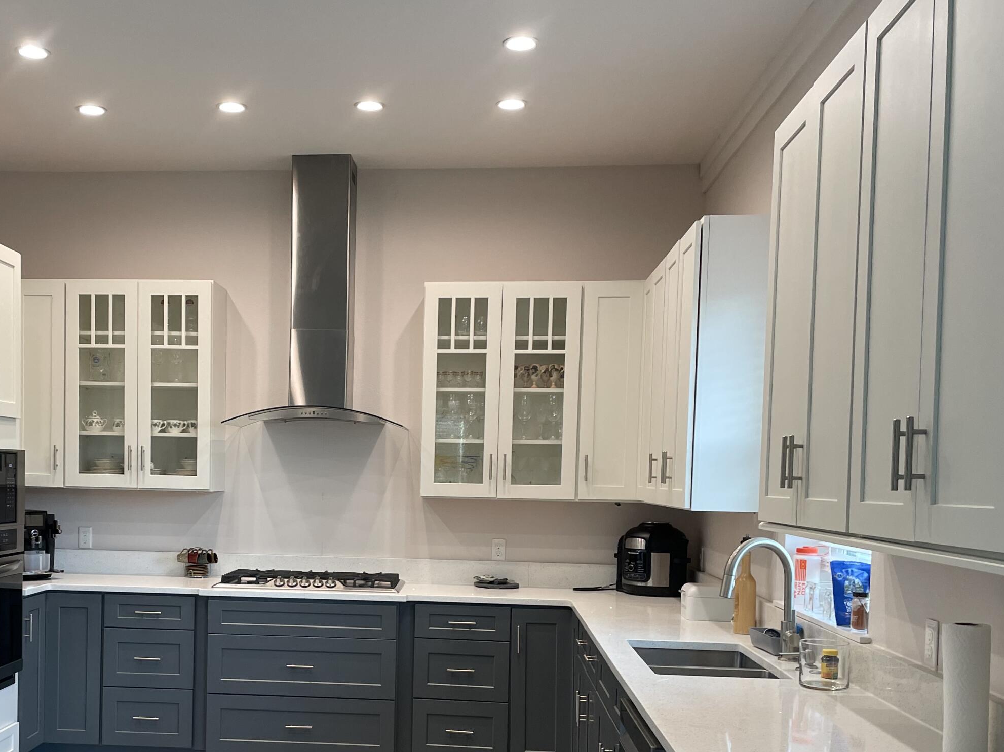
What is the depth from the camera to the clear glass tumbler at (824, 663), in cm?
318.1
